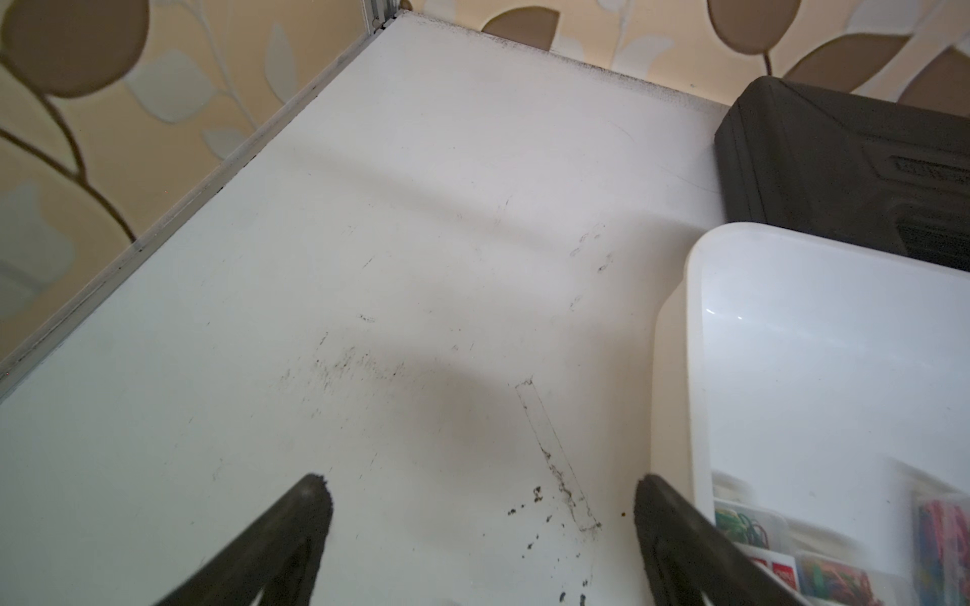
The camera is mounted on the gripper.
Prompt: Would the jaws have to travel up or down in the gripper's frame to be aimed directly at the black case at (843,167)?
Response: The gripper should go up.

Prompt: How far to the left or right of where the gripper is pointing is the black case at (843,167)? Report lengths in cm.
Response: 26.3 cm right, approximately.

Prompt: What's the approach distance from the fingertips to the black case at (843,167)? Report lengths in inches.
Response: Close to 7.9 in.

